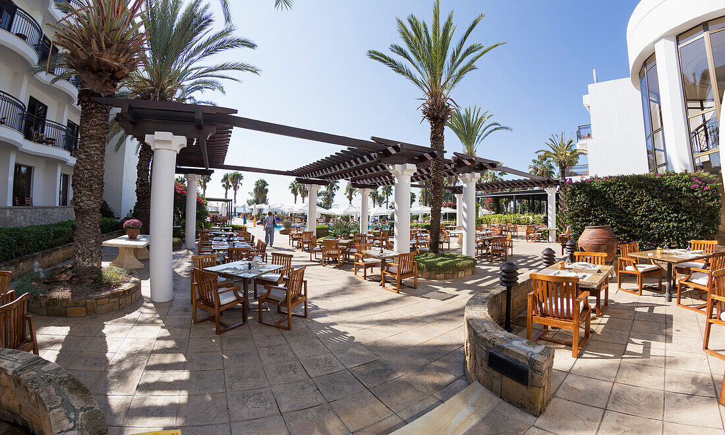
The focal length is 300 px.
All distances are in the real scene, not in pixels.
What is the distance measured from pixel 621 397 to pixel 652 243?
8.50m

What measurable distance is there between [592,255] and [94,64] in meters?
10.2

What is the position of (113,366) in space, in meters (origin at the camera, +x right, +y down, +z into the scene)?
(-2.70, 1.61, 3.21)

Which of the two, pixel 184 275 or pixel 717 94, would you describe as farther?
pixel 717 94

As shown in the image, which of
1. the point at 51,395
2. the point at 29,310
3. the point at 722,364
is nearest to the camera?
the point at 51,395

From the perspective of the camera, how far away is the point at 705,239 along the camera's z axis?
7922 mm

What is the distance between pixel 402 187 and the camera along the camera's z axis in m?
8.55

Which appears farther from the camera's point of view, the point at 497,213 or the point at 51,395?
the point at 497,213

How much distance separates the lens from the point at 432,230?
993 cm

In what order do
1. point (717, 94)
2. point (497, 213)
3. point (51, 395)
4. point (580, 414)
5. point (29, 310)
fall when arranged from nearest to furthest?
point (51, 395)
point (580, 414)
point (29, 310)
point (717, 94)
point (497, 213)

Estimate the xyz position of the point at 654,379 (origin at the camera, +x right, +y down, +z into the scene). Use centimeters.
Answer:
(287, 159, 292)

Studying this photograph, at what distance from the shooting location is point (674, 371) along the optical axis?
9.97ft

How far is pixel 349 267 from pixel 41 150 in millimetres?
13454

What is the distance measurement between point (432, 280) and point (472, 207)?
388cm

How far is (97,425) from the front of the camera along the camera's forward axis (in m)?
1.74

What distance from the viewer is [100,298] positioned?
15.9 feet

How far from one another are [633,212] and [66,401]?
1222 cm

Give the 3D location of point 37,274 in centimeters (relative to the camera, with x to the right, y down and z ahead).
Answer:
(-610, 106, 557)

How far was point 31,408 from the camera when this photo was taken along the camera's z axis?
2.03 meters

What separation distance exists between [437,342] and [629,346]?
2.31 m

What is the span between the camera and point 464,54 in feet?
31.0

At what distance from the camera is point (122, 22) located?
5.30 metres
